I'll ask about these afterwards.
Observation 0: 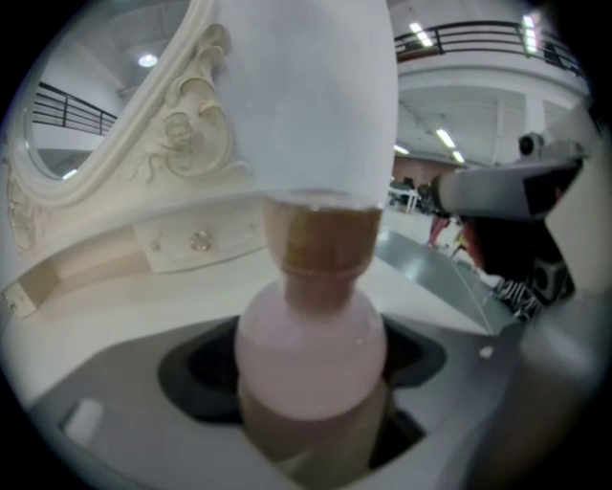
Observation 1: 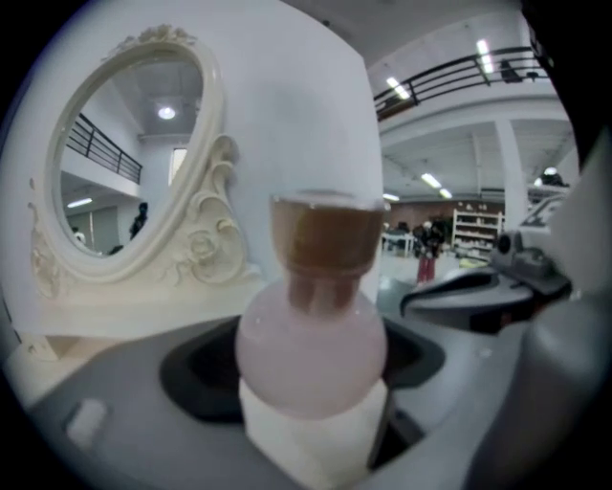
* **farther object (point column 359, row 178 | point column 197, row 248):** Point column 359, row 178
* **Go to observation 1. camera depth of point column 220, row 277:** 26.6 cm
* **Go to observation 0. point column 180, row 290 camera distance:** 13.2 cm
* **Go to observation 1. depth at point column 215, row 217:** 25.1 cm
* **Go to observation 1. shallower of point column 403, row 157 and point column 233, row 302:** Point column 233, row 302
